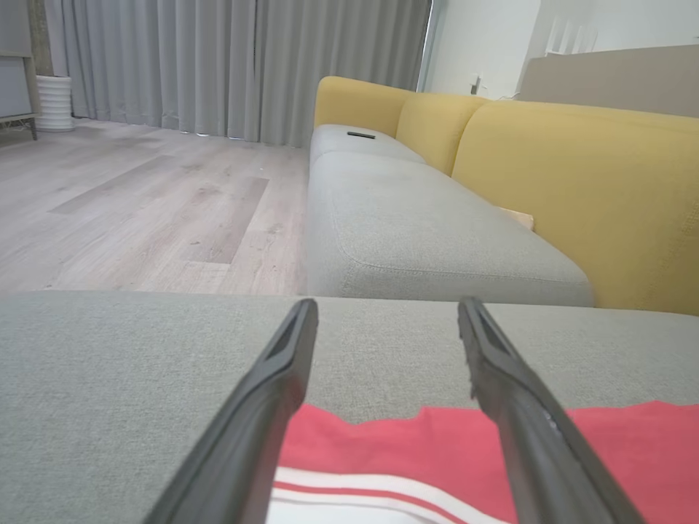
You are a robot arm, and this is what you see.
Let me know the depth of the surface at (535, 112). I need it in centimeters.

about 110 centimeters

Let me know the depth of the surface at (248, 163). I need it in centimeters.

about 267 centimeters

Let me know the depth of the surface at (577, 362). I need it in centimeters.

about 33 centimeters

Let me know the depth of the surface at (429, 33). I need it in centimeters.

about 320 centimeters

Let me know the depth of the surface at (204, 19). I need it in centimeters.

about 310 centimeters

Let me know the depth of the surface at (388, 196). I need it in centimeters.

about 89 centimeters

